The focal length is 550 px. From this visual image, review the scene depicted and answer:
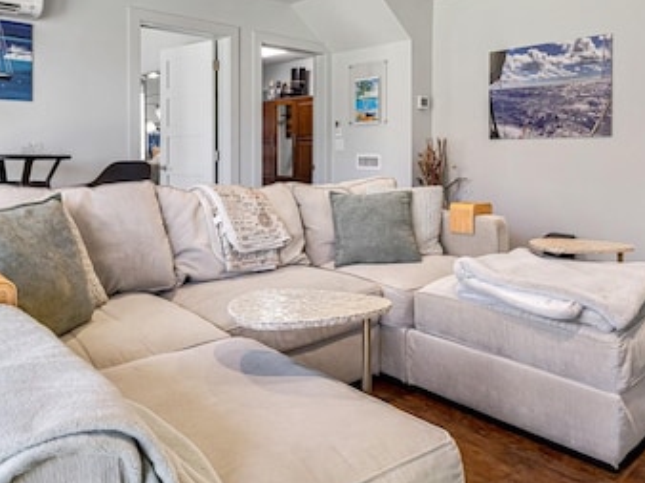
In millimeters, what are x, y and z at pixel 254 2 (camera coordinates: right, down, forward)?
(-606, -2148, 4662)

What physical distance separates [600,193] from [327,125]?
8.61 ft

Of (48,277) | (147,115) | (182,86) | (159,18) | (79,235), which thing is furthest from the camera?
(147,115)

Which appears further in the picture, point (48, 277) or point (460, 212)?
point (460, 212)

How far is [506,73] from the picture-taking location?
166 inches

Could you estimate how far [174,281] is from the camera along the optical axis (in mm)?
2444

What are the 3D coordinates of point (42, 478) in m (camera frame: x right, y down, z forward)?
(-0.34, 0.28, 0.73)

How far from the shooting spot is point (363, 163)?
521 centimetres

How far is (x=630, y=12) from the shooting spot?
11.3 ft

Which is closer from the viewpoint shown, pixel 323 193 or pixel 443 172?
pixel 323 193

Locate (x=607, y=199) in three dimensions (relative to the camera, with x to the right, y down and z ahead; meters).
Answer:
(2.02, -0.32, 3.82)

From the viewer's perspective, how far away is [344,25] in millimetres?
4832

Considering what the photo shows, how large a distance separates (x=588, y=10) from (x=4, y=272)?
152 inches

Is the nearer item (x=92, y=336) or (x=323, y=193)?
(x=92, y=336)

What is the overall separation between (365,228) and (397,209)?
22 cm

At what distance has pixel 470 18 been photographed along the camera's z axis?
4.42 m

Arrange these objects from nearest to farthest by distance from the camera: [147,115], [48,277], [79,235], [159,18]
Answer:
[48,277] < [79,235] < [159,18] < [147,115]

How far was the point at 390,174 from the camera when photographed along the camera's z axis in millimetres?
4962

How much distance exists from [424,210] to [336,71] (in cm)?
262

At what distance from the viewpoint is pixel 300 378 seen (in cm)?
148

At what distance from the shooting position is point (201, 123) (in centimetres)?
483

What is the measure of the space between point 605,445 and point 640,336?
37 centimetres

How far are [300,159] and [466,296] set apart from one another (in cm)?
455
